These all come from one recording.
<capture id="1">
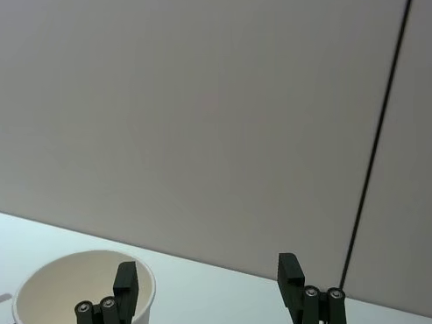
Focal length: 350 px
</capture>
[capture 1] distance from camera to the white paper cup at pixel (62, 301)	10 in.
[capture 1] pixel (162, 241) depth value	17 in.
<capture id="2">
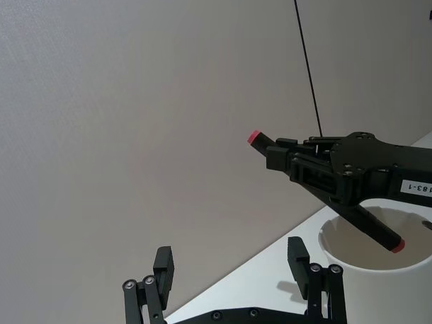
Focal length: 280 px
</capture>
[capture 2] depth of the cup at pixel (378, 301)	8 in.
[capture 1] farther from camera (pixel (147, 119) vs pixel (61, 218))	Pixel (61, 218).
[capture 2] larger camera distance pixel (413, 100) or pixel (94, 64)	Pixel (413, 100).
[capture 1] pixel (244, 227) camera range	16 in.
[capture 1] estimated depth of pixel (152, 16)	13 in.
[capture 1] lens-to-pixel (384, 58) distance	12 in.
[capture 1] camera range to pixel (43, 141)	18 in.
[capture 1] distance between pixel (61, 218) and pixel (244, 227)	11 in.
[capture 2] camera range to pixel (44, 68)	10 in.
